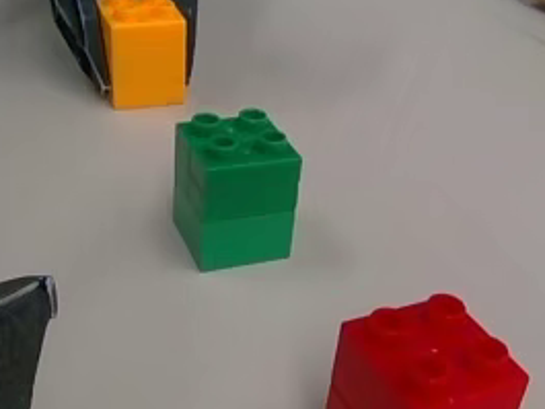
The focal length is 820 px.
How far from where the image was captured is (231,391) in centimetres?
20.7

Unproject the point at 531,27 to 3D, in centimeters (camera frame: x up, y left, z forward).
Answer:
(10.3, -15.2, 47.6)

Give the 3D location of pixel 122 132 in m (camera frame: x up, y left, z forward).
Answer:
(0.028, 0.057, 0.317)

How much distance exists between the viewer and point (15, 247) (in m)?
0.250

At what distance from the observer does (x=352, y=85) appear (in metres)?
0.378

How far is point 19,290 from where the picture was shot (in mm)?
89

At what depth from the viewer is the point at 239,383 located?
0.209 meters

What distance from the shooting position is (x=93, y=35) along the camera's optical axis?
0.335 metres

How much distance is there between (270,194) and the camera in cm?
24.6

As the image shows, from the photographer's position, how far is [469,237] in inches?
10.90

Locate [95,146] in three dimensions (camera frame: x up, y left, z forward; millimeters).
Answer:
(21, 65, 306)

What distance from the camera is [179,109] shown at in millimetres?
338
